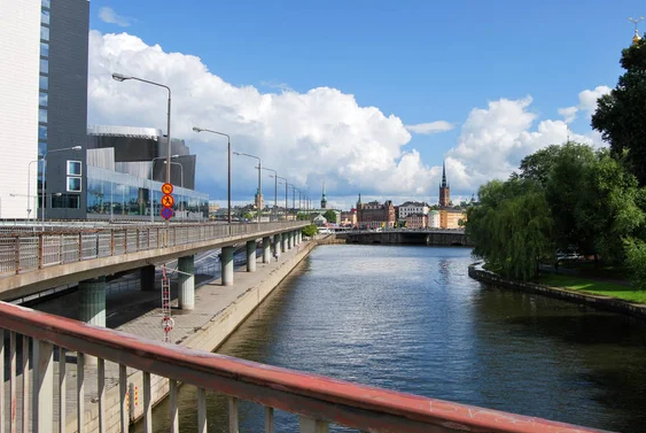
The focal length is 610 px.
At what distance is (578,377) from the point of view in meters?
25.7

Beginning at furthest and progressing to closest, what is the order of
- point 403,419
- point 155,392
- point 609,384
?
point 609,384 → point 155,392 → point 403,419

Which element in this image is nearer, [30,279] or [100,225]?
[30,279]

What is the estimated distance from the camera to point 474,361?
93.0 ft

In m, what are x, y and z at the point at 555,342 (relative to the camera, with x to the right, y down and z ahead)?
(12.50, 6.77, 32.73)

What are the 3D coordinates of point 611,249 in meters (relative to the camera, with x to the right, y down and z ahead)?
(23.31, 2.69, 49.31)

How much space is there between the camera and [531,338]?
112 ft

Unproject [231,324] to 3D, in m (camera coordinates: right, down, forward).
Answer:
(-5.29, 6.21, 35.12)

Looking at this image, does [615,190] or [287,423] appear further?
[615,190]

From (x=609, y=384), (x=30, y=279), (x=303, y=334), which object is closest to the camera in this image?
(x=30, y=279)

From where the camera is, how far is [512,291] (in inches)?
2246

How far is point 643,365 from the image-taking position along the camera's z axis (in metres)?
27.9

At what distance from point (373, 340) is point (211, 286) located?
20.5 m

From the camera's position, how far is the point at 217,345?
1220 inches

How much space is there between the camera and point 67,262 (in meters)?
18.1

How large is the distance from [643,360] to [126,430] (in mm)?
30632

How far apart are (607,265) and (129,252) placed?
5456cm

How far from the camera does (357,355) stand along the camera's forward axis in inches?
1150

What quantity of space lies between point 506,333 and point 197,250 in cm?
1881

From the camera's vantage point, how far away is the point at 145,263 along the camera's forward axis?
2679cm

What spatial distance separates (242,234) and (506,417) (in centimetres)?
4923

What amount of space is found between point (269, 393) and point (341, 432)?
1628 cm

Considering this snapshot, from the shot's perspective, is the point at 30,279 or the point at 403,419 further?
the point at 30,279
